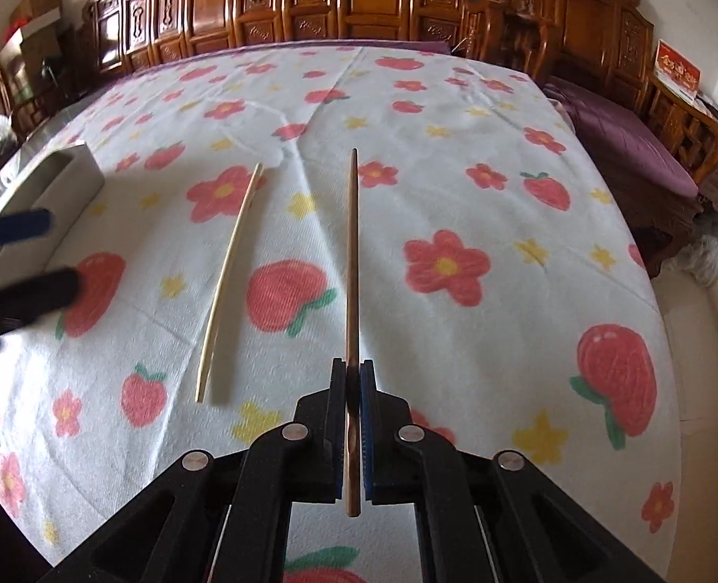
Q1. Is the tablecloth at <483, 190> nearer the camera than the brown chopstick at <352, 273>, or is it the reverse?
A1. the brown chopstick

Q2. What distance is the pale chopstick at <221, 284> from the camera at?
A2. 18.0 centimetres

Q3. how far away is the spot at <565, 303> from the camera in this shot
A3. 17.6 centimetres

